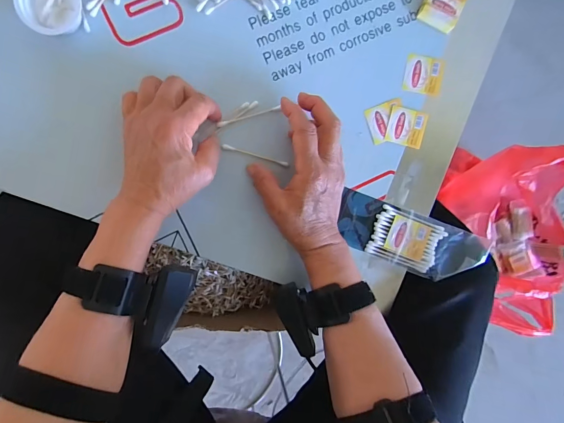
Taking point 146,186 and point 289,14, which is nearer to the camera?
point 146,186

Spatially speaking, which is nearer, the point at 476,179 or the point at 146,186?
the point at 146,186

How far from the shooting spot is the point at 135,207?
0.279 m

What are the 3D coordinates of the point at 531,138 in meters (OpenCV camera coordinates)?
(0.686, -0.205, 0.978)

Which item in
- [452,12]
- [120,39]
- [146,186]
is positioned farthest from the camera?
[452,12]

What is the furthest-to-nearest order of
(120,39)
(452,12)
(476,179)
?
(476,179)
(452,12)
(120,39)

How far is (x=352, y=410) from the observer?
0.294 metres

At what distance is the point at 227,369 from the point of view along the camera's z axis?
842 millimetres

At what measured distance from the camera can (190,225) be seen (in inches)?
13.79

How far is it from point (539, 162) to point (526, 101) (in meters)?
0.484

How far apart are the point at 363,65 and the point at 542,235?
0.748 m

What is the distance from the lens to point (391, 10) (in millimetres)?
361

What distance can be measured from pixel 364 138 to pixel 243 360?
686 mm

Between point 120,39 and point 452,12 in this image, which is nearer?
point 120,39

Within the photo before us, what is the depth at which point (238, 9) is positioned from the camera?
0.327 meters

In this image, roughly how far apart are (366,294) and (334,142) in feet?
0.481

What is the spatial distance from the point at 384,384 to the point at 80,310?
0.811 ft

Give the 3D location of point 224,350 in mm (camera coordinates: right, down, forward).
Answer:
(-145, 345, 840)

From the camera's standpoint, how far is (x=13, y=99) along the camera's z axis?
294 millimetres

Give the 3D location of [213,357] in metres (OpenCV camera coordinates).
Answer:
(-0.171, 0.362, 0.834)

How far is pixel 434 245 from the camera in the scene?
0.391 meters

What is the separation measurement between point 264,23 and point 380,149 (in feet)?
0.597

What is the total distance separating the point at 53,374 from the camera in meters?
0.229
